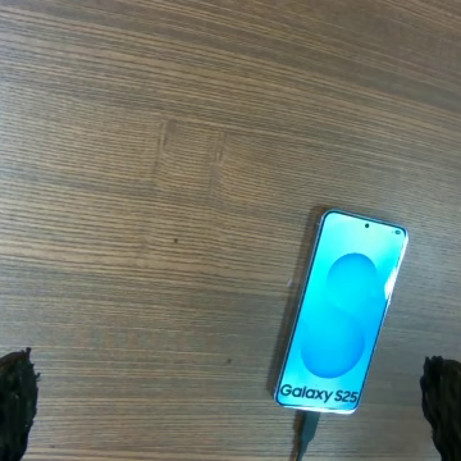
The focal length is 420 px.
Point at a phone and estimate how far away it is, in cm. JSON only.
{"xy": [360, 245], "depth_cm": 29.4}
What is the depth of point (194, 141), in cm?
26.2
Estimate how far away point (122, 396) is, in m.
0.275
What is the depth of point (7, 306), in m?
0.248
